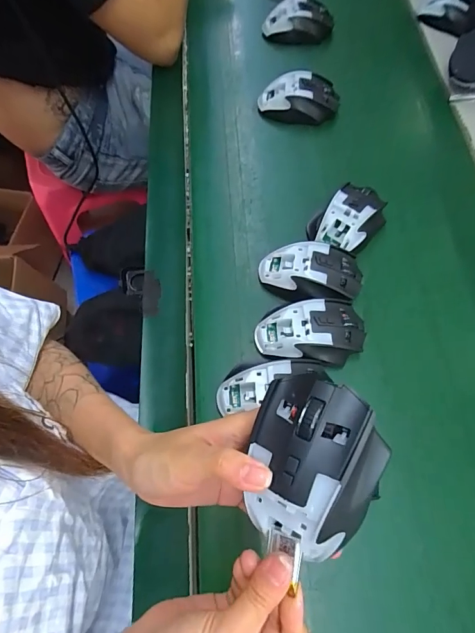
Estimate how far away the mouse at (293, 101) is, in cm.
56.6
